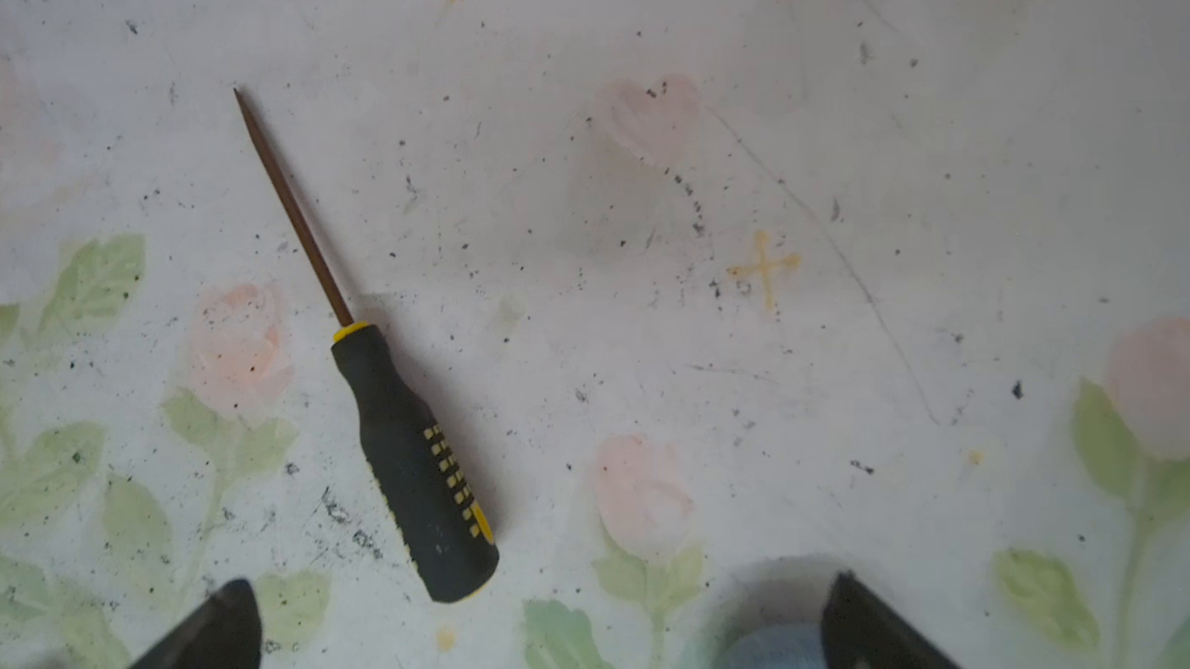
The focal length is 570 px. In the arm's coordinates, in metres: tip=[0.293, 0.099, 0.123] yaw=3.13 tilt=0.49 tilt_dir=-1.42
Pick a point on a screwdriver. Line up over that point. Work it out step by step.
Screwdriver: at (397, 415)
Spot straight below the gripper: (561, 432)
Error right in the picture ~ -0.054 m
Error up in the picture ~ 0.010 m
Picture right, in the arm's axes = (cos(yaw), sin(yaw)) = (cos(3.13), sin(3.13)) = (-1.000, 0.012)
Picture up, in the arm's axes = (-sin(yaw), cos(yaw)) = (-0.012, -1.000)
Move = error right * picture right + error up * picture up = -0.054 * (-1.000, 0.012) + 0.010 * (-0.012, -1.000) = (0.054, -0.011) m
Target = tip + move = (0.293, 0.099) + (0.054, -0.011) = (0.347, 0.088) m
Length of the move = sqrt(0.054**2 + (-0.011)**2) = 0.055 m
Lined up already (within 0.02 m)? 0.055 >= 0.02, so no
